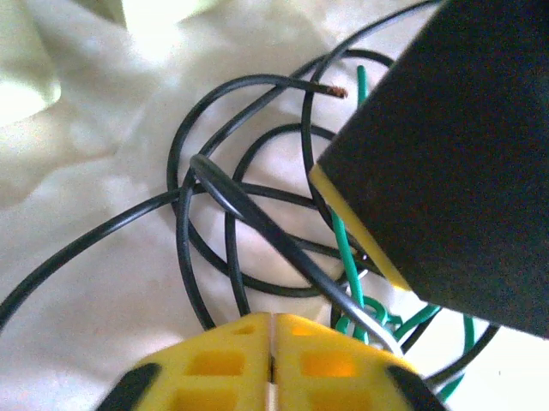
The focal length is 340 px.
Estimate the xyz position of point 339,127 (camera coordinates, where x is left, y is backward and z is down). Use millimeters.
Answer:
(-26, -123, -30)

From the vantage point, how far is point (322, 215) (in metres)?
0.110

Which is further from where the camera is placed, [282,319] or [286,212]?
[286,212]

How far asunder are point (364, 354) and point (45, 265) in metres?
0.077

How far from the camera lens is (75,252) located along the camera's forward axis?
0.277ft

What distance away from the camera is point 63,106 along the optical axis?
9.7 centimetres

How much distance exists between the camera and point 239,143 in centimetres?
11.1

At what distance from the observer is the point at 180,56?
0.110 m

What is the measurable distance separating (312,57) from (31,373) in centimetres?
13.1

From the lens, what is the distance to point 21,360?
3.28 inches

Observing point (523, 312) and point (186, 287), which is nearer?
point (523, 312)

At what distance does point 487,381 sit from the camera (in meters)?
0.121

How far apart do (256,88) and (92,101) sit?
5.2cm

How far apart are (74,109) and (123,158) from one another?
0.066ft

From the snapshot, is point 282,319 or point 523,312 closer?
point 523,312

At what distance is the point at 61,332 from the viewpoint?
0.285ft

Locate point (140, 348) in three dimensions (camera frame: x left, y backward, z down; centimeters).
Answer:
(3.5, -9.1, 3.8)
